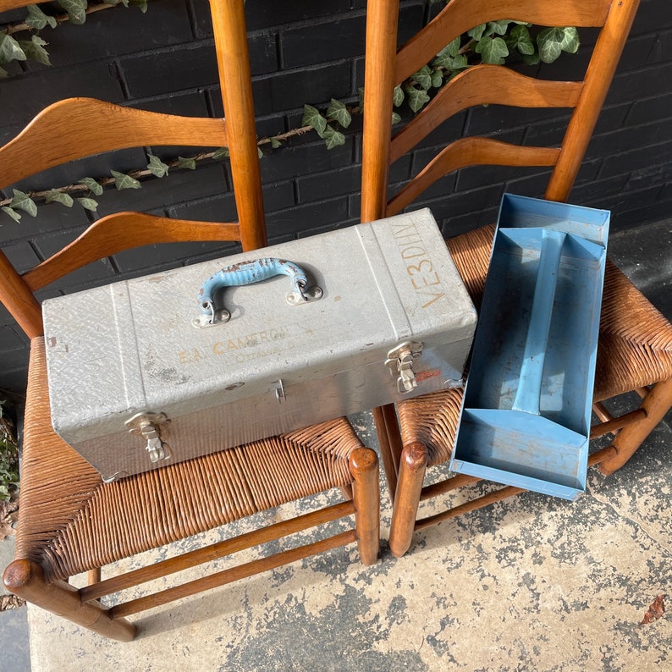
**Question:** Taking 0.66 meters as the threshold, is the chair stretcher rung near (217, 552) beyond it from the camera?
**Answer:** yes

**Question:** What's the distance from my viewpoint to the toolbox latch near (404, 365) in metres?
**Answer:** 0.999 meters

**Question:** Say which is nearer to the lens: the spot at (316, 187) or the woven rush seat near (156, 495).
**Answer:** the woven rush seat near (156, 495)

**Question:** I'm wondering how far the blue metal tool tray near (537, 349) is from the spot at (184, 326). Use metres.
**Answer:** 0.445 meters

**Question:** Less than 0.7 meters between the lens and the aluminum toolbox near (260, 349)?
**Answer:** no

**Question:** What's the camera's distance to the blue metal tool tray in metres?
**Answer:** 1.097 meters

**Question:** The spot at (57, 564) — depth in metres?
**Answer:** 1.021 meters

**Question:** For this image, determine the depth of the spot at (184, 326). Use metres.
**Answer:** 0.969 meters

